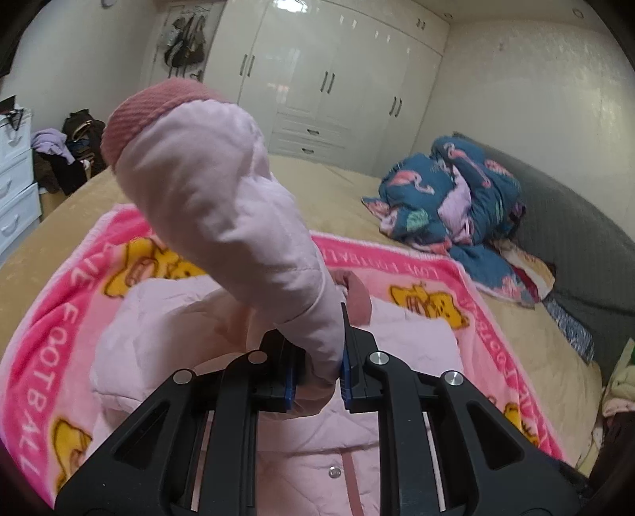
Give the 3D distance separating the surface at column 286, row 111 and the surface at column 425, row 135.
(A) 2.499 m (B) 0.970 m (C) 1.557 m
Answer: C
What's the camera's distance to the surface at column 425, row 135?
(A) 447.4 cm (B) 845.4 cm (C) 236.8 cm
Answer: C
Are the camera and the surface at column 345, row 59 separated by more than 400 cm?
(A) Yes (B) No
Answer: B
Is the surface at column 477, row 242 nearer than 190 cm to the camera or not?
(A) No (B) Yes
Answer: B
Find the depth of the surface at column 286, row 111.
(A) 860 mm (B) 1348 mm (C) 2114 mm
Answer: C
